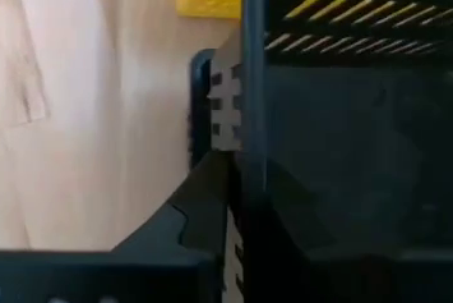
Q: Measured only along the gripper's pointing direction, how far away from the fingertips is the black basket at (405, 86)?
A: 7.5 cm or so.
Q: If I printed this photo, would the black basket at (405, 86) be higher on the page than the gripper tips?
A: Yes.
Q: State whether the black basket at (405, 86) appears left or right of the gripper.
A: For the black basket at (405, 86), it's right.
